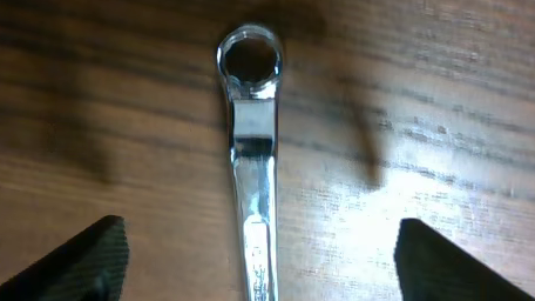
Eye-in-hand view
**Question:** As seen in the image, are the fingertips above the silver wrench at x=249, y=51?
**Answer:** No.

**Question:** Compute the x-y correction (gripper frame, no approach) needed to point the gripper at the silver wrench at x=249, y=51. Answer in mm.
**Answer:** It's 3 mm left and 43 mm up in the gripper's frame.

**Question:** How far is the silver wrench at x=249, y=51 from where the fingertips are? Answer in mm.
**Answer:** I estimate 46 mm.

